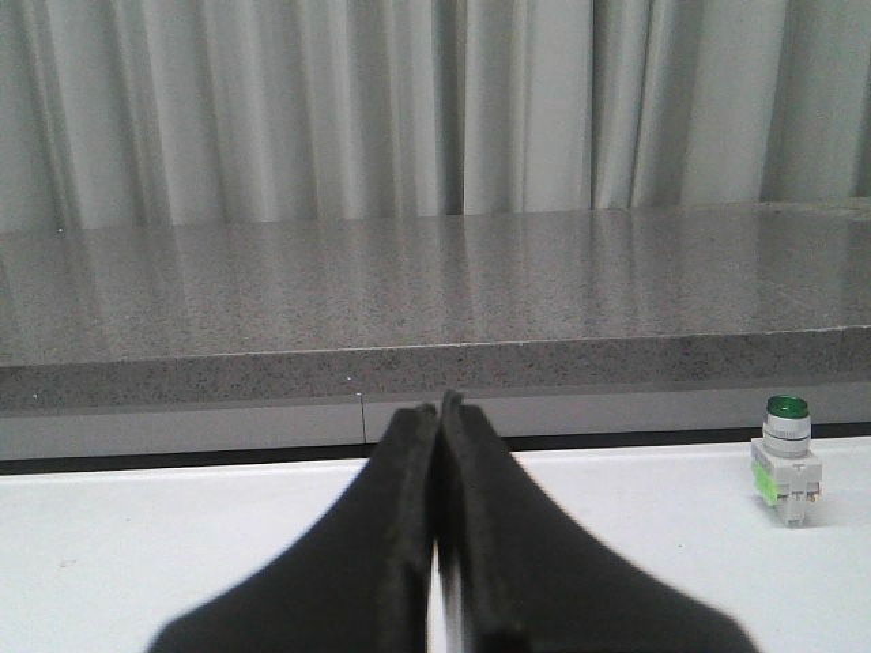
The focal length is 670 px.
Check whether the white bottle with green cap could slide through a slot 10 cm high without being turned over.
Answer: Yes
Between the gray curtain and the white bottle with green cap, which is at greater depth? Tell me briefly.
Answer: My answer is the gray curtain.
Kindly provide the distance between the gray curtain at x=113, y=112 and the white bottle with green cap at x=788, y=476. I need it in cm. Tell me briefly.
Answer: Around 109.4 cm, point to point.
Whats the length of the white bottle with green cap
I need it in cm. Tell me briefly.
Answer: It comes to about 8.4 cm.
